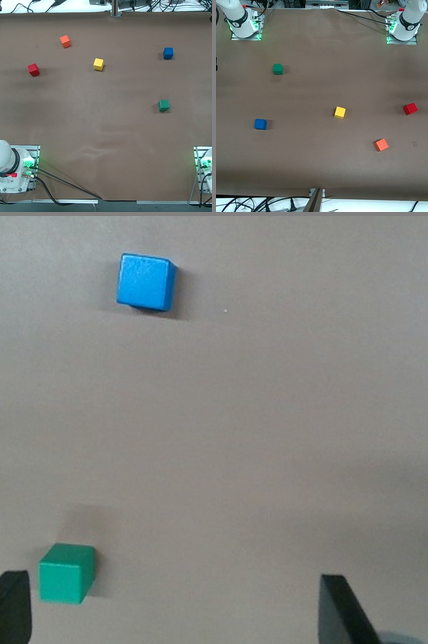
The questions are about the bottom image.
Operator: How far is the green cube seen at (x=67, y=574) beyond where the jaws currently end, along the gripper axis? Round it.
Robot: 15 in or so.
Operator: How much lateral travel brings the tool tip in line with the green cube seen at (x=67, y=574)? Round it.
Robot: Maybe 6 in left.
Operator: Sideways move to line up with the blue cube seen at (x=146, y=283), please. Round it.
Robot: From here, 2 in left.
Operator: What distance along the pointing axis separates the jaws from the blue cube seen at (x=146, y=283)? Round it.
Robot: I'd say 14 in.
